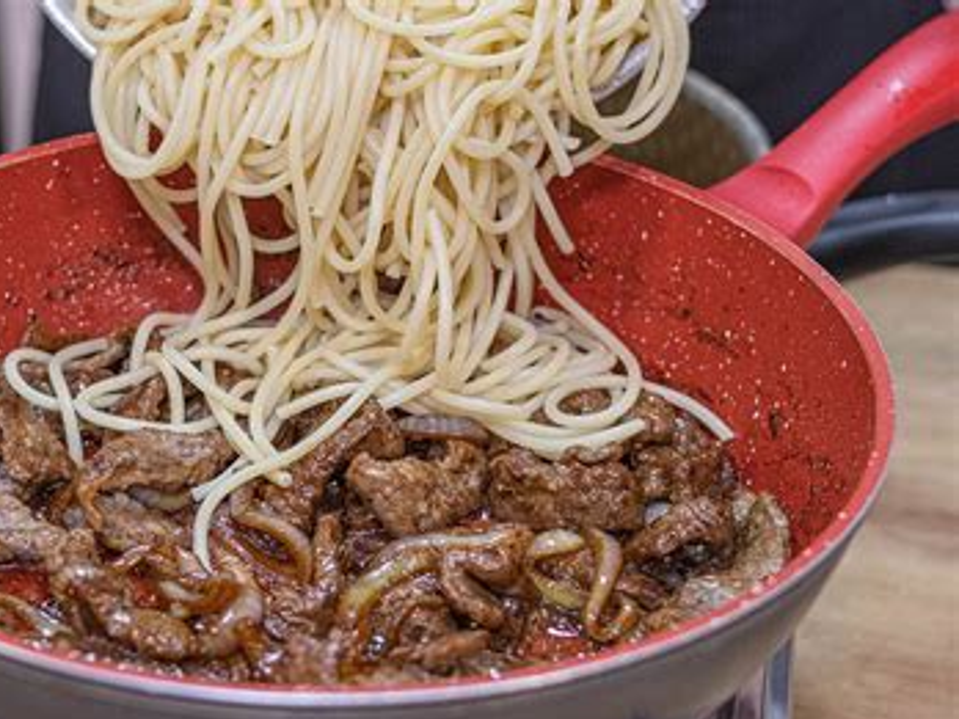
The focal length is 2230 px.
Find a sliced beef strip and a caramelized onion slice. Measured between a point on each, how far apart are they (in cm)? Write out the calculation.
Sliced beef strip: pixel (152, 464), depth ≈ 50.8 cm
Caramelized onion slice: pixel (411, 566), depth ≈ 48.0 cm
Gap in the image plane ≈ 6.1 cm
Depth gap = 50.8 − 48.0 = 2.8 cm
Distance = √(gap in the image plane² + depth gap²) = √(6.1² + 2.8²) = 6.7 cm
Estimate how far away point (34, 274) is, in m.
0.56
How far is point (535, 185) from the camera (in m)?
0.53
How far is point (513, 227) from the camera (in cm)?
53.2
